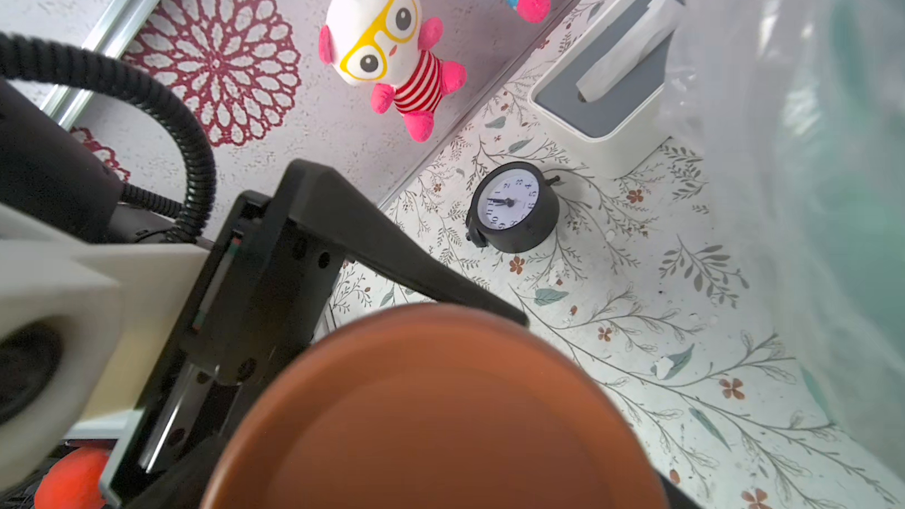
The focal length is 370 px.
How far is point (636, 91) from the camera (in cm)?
33.9
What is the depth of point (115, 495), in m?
0.110
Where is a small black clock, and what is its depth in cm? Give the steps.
Position in the image: (514, 215)
Edge pixels: (473, 196), (557, 220)
Size in the image = sqrt((557 - 473)^2 + (220 - 196)^2) = 87 px
Physical size ≈ 9.3 cm
Distance = focal length * physical size / size in the image = 370 * 9.3 / 87 = 39.6 cm
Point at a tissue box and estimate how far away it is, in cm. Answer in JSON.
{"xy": [606, 131], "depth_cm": 34.1}
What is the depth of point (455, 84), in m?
0.510
